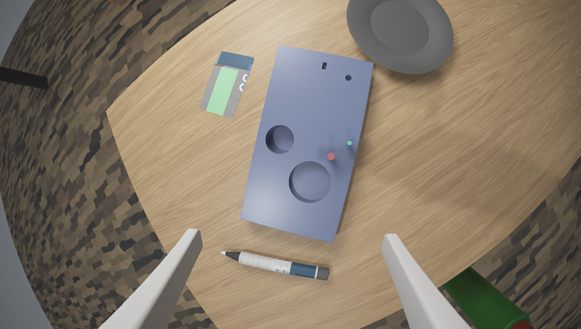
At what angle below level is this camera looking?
~81°
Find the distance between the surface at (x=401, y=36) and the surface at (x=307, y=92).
~15.1cm
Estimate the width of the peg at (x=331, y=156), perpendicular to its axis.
~0.7cm
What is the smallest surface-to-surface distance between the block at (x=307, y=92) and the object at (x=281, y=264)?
~4.0cm
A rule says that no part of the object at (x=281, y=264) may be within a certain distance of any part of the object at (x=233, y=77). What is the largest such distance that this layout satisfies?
~17.3cm
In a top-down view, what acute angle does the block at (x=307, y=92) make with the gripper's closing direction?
~78°
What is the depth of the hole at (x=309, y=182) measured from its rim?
~1.0cm
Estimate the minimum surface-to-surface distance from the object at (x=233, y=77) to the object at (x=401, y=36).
~12.7cm
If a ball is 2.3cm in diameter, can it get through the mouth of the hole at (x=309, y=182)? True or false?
true
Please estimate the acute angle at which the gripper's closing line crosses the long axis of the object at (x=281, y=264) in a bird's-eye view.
~7°
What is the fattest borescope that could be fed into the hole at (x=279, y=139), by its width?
~3.3cm
